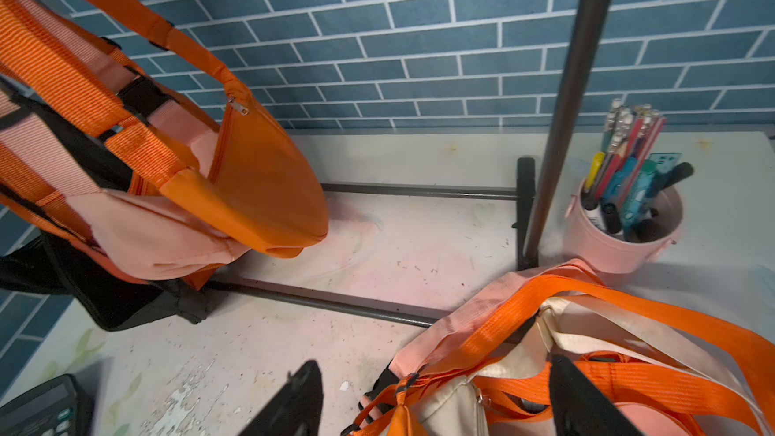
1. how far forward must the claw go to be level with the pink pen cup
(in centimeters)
19.1 cm.
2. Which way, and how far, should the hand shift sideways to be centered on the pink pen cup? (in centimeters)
19.4 cm right.
